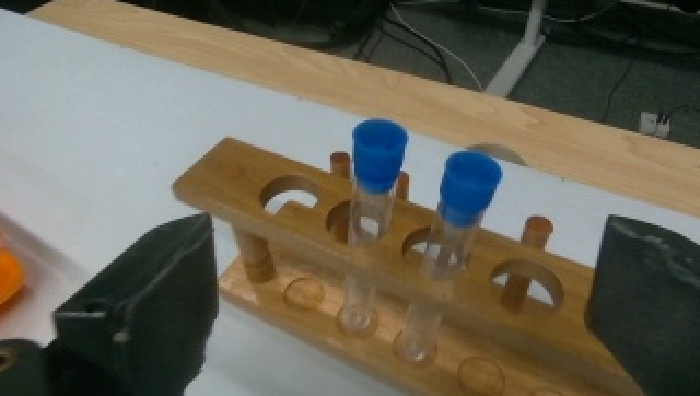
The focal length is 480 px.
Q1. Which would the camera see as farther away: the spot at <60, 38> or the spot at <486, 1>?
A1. The spot at <486, 1>

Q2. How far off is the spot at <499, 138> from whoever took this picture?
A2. Roughly 364 mm

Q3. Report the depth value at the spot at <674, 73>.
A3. Roughly 1484 mm

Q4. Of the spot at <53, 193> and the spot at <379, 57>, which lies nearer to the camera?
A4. The spot at <53, 193>

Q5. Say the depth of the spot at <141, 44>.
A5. Roughly 490 mm

